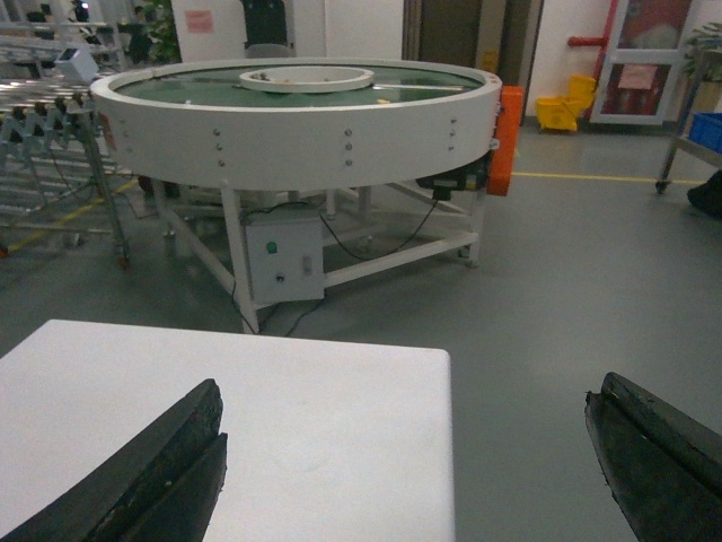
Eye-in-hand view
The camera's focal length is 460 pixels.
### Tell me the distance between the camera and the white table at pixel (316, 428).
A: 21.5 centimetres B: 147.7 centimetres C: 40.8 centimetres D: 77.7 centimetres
C

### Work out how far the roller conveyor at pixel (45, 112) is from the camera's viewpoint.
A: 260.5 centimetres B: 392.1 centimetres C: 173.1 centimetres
C

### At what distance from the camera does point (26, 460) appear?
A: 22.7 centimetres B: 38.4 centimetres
B

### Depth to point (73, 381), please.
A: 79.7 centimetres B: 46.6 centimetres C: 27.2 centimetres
B

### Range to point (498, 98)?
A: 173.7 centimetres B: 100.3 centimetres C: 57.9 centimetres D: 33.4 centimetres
A

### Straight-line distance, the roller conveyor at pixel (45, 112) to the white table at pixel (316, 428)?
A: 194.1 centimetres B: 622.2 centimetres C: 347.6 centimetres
A

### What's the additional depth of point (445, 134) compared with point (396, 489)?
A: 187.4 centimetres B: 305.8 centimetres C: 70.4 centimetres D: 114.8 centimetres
D

